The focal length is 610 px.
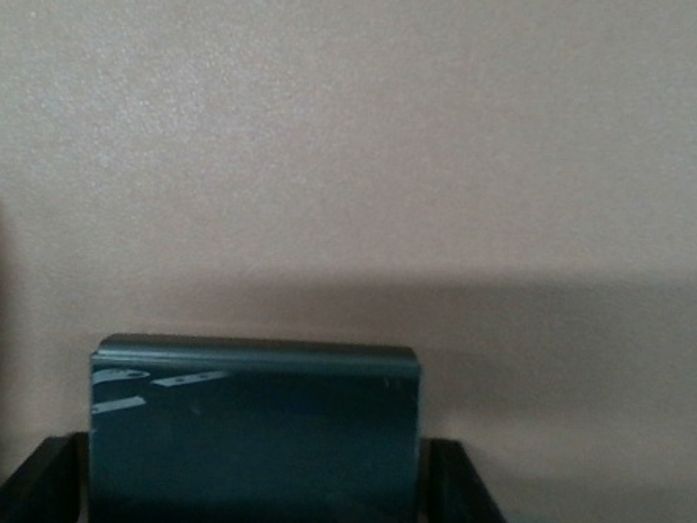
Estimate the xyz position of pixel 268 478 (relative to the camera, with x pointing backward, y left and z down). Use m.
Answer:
(-0.128, 0.017, 0.046)

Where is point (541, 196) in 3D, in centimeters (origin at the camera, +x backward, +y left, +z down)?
(-14.6, -4.5, -1.5)

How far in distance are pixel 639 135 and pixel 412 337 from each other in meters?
0.071

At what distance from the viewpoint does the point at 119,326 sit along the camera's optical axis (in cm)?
14.5

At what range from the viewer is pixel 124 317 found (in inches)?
5.72

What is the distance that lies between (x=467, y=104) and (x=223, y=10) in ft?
0.205

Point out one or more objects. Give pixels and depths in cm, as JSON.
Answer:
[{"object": "black phone", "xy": [256, 470], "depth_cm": 12.8}]

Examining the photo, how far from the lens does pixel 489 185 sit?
0.478 ft

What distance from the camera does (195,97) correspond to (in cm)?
14.2

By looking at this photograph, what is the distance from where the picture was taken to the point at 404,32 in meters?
0.143

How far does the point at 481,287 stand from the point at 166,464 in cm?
8.2

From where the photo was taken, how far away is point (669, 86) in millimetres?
145

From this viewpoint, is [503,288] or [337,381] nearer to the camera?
[337,381]

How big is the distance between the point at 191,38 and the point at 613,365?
127 millimetres

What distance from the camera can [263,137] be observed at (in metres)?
0.143

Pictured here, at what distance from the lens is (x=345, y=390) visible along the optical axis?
0.419 ft
